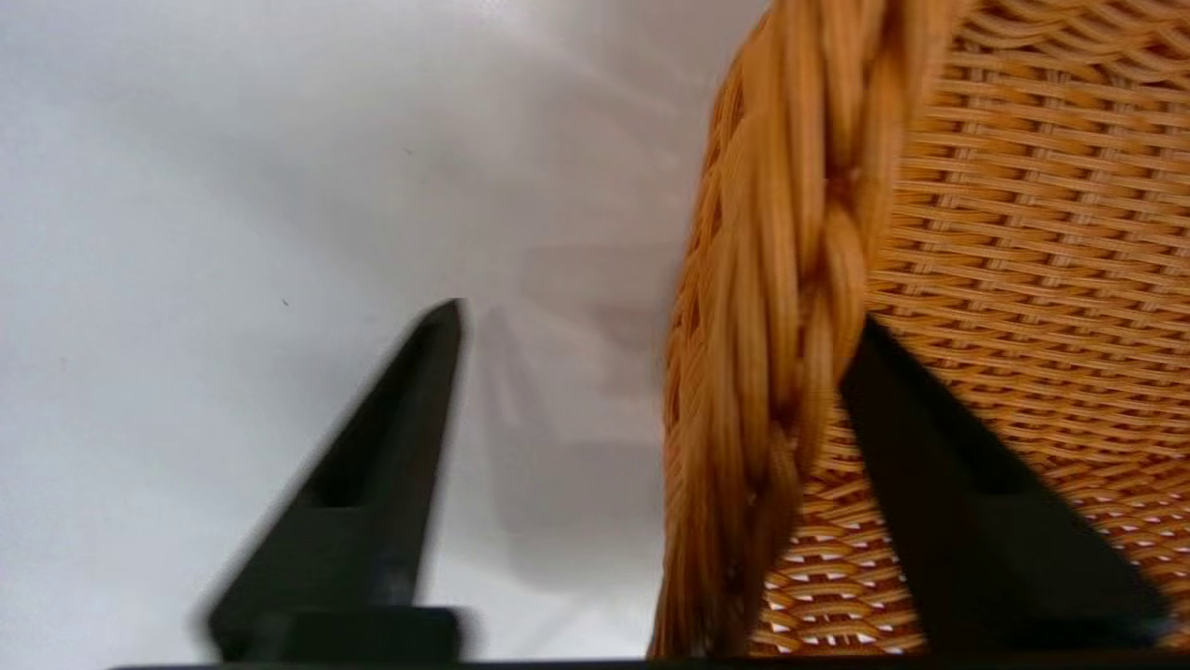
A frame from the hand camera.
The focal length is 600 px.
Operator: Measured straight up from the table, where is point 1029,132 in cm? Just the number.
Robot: 3.3
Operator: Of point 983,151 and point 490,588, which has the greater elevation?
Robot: point 983,151
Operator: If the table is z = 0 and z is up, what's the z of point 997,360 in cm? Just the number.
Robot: 3.4
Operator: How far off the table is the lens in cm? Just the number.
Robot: 14.5
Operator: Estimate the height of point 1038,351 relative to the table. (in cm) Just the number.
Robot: 3.6
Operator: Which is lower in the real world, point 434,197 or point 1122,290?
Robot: point 434,197
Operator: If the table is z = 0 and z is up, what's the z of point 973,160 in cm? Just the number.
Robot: 3.1
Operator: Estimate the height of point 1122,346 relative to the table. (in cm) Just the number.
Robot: 4.0
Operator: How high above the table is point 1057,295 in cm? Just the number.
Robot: 3.6
